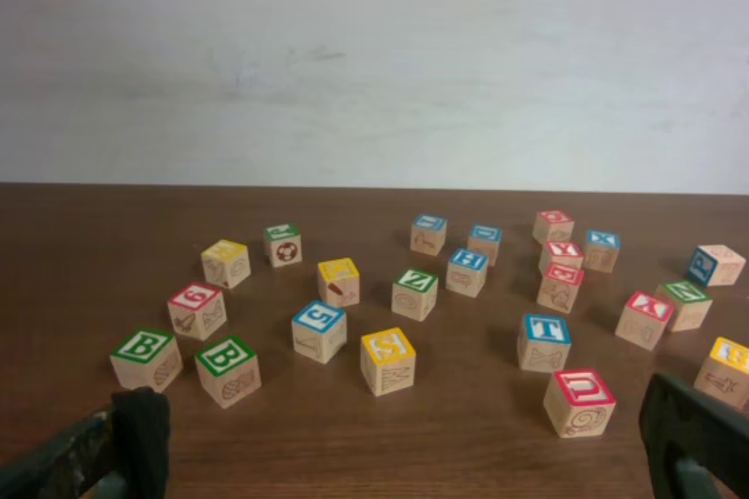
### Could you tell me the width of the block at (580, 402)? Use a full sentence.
The span of the block at (580, 402) from edge to edge is 44 millimetres.

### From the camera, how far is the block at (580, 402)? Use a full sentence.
The z-distance from the camera to the block at (580, 402) is 275 millimetres.

